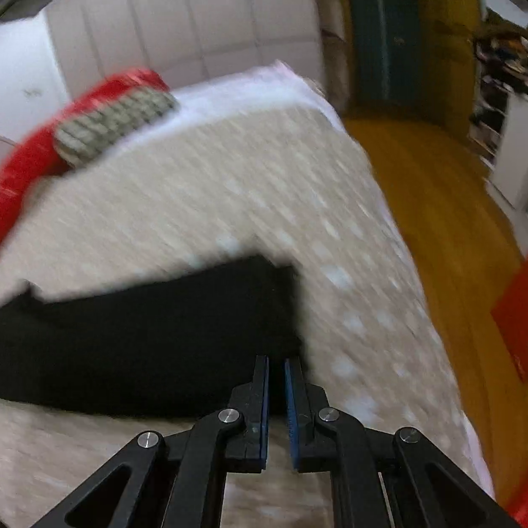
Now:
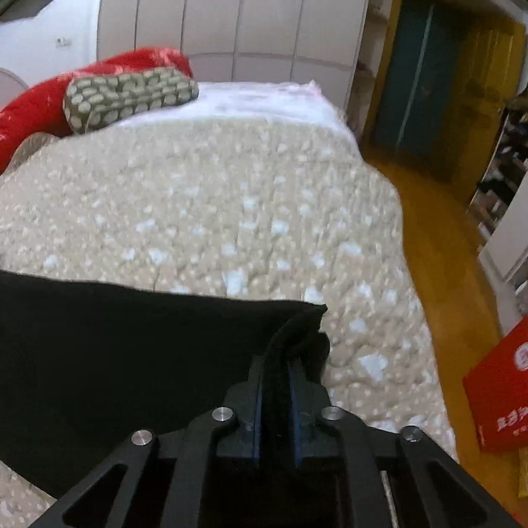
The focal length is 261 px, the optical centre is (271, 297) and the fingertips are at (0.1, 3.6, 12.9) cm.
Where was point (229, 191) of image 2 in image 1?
[220, 185]
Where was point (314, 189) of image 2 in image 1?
[290, 168]
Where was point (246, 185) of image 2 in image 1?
[233, 176]
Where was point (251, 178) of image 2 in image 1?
[235, 169]
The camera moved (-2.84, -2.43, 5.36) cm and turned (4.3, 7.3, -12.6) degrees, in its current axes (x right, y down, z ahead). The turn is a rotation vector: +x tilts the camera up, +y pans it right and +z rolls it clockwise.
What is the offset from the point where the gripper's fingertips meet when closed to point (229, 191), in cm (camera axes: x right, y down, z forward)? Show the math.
In image 1: (220, 185)
Lens distortion: small
With the camera's turn undone = (220, 185) rotated by (-4.3, -7.3, 12.6) degrees = (211, 193)
Parallax in x = 211 - 229 = -18 px
Pixels from centre = 211 - 271 = -60 px
Depth = (focal length * move right - pixels from centre * move ahead) / parallax = (261 * (-2.84) - (-60) * 5.36) / (-18) = (-741.24 - (-321.6)) / (-18) = -419.64 / (-18) = 23.3 cm
Right of the camera: about -4.0 cm
Down from the camera: about -10.1 cm
Offset = (right, down, depth) - fingertips = (-4.0, -10.1, 23.3) - (0.1, 3.6, 12.9) = (-4.1, -13.7, 10.4) cm
Would the fingertips close on that exact spot? no
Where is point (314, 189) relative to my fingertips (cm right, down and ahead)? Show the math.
In image 1: (290, 168)
Lens distortion: large, but it mostly cancels out here
With the camera's turn undone = (290, 168) rotated by (-4.3, -7.3, 12.6) degrees = (281, 196)
Parallax in x = 281 - 314 = -33 px
Pixels from centre = 281 - 271 = 10 px
Depth = (focal length * move right - pixels from centre * move ahead) / parallax = (261 * (-2.84) - 10 * 5.36) / (-33) = (-741.24 - 53.6) / (-33) = -794.84 / (-33) = 24.1 cm
Right of the camera: about 4.3 cm
Down from the camera: about -10.7 cm
Offset = (right, down, depth) - fingertips = (4.3, -10.7, 24.1) - (0.1, 3.6, 12.9) = (4.2, -14.3, 11.2) cm
Would the fingertips close on that exact spot? no
